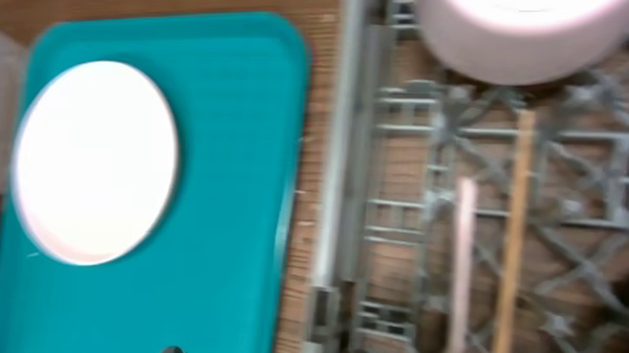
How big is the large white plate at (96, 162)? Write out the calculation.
Actual size ≈ 18.7 cm
Edge pixels: (95, 62), (95, 263)
Size in the image = 263 - 62 = 201 px
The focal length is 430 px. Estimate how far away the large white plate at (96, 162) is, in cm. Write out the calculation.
Distance = focal length × actual size / size in the image = 430 × 18.7 / 201 = 40.0 cm
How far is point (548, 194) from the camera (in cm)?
26.3
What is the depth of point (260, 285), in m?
0.339
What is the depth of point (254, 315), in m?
0.339
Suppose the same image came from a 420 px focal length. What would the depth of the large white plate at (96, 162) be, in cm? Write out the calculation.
Distance = focal length × actual size / size in the image = 420 × 18.7 / 201 = 39.1 cm
